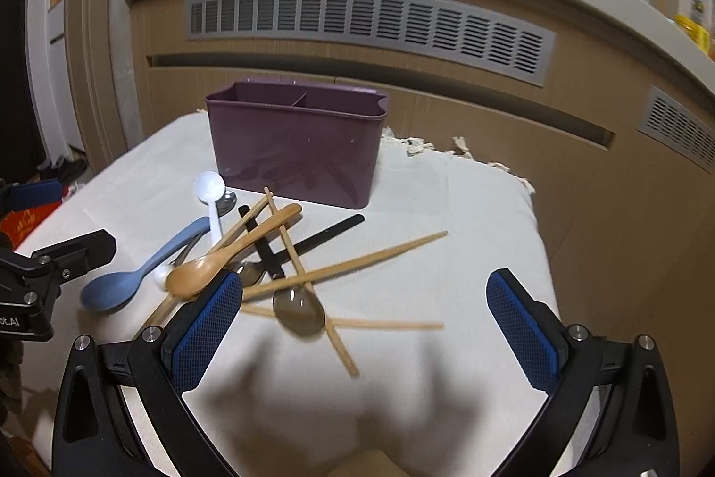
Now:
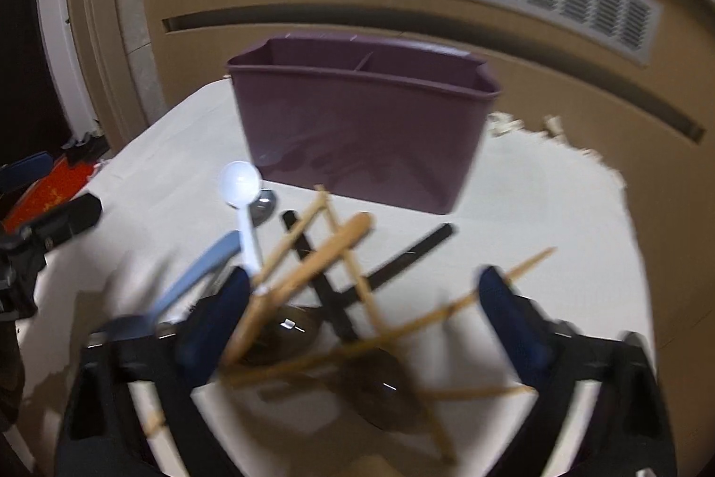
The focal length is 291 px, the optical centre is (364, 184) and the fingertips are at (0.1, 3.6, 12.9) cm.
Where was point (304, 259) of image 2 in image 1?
[250, 231]
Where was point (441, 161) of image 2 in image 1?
[352, 170]
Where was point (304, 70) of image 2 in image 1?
[256, 106]
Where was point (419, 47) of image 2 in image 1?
[341, 88]
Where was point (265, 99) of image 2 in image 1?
[231, 127]
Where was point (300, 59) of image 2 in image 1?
[256, 97]
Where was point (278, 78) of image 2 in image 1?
[240, 111]
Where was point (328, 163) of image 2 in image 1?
[276, 175]
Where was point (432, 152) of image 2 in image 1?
[347, 164]
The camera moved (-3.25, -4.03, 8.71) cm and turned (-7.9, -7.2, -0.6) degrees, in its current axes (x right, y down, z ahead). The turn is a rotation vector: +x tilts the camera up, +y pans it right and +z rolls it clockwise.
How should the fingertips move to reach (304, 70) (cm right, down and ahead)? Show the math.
In image 1: (256, 106)
Lens distortion: too large to triangulate
Depth ≈ 16.6 cm
Right of the camera ≈ -3.7 cm
Down from the camera ≈ -7.0 cm
From the fingertips = (right, down, depth) - fingertips = (-3.7, -7.0, 16.6) - (0.1, 3.6, 12.9) = (-3.8, -10.6, 3.7) cm
Between the fingers? no
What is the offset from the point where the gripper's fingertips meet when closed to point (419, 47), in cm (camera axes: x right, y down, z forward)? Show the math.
In image 1: (341, 88)
Lens distortion: too large to triangulate
Depth ≈ 21.5 cm
Right of the camera ≈ 4.5 cm
Down from the camera ≈ -11.1 cm
From the fingertips = (right, down, depth) - fingertips = (4.5, -11.1, 21.5) - (0.1, 3.6, 12.9) = (4.4, -14.7, 8.6) cm
Between the fingers? no
